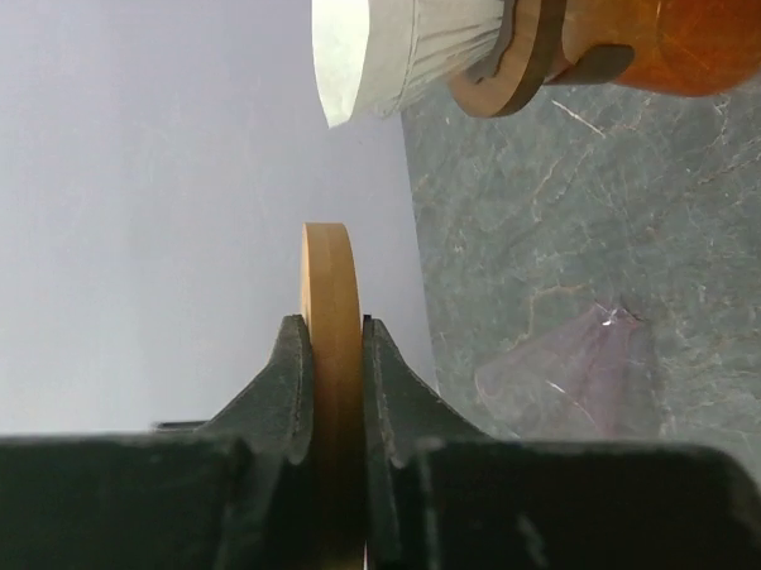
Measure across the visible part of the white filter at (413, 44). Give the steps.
Actual size ≈ 8.8 cm
Opposite edges: (314, 44), (493, 44)
Size in the image = 493 − 314 = 179 px
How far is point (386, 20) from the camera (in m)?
0.200
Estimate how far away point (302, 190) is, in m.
0.797
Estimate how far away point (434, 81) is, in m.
0.243
